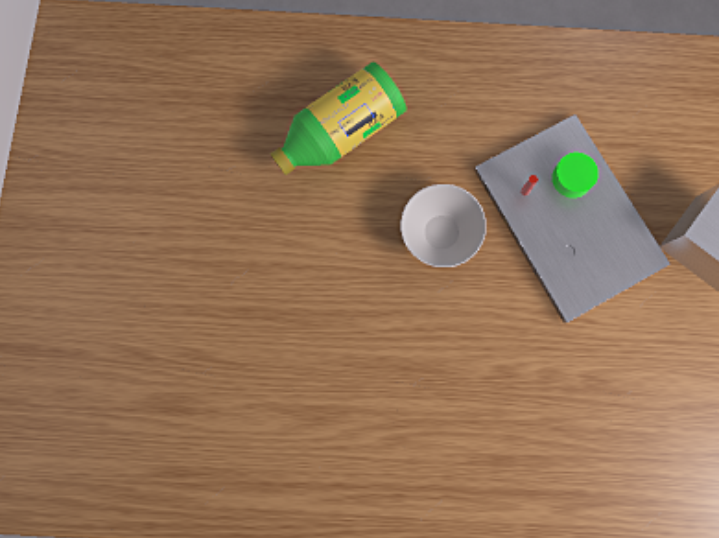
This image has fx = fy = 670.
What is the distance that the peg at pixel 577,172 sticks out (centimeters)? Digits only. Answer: 3
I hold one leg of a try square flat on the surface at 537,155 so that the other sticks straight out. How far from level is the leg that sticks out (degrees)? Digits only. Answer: 90
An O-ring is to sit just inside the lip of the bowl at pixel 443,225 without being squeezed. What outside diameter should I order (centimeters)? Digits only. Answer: 9
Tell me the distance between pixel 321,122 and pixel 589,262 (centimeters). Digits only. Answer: 34
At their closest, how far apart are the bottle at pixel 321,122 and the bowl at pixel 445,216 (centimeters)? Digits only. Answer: 9
